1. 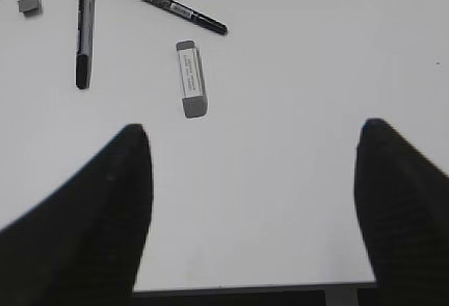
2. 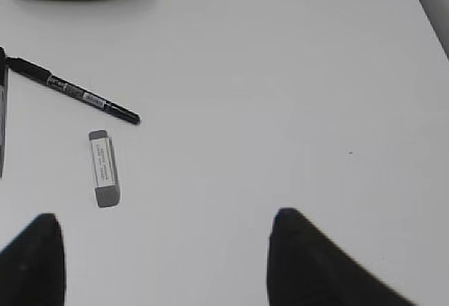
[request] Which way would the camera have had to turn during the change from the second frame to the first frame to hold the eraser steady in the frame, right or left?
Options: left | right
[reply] right
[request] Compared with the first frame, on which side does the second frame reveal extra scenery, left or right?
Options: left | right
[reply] right
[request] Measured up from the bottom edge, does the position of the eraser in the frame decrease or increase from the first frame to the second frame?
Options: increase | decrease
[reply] decrease
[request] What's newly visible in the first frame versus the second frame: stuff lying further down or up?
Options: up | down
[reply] down
